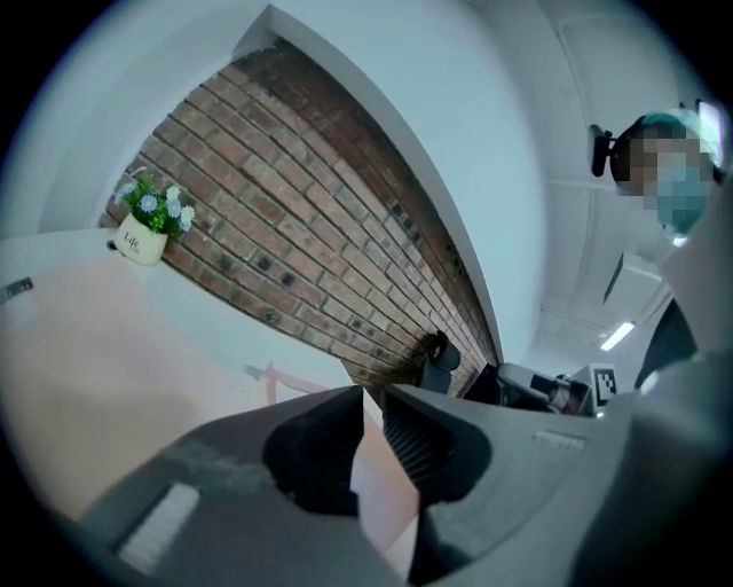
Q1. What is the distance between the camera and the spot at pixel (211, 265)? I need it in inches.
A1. It's about 13.5 in away.

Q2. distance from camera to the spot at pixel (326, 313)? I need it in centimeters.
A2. It's roughly 55.2 cm from the lens.

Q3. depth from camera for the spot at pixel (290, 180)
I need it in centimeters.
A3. I'd say 38.0 cm.

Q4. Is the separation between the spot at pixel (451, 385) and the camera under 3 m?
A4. yes

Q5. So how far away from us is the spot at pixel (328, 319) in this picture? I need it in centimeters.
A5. The depth is 56.0 cm.

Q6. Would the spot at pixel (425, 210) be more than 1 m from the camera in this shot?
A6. no

